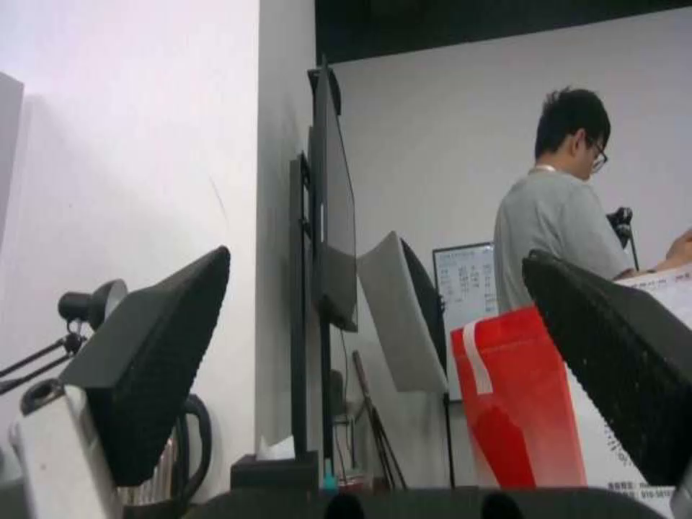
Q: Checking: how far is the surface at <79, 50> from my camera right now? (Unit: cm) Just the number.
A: 132
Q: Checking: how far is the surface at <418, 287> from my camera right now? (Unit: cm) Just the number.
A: 199
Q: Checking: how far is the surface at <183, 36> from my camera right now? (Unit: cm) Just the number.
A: 125
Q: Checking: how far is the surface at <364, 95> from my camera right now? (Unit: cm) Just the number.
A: 374
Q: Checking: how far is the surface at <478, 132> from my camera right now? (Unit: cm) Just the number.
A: 343
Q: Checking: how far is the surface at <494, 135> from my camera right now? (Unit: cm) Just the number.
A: 339
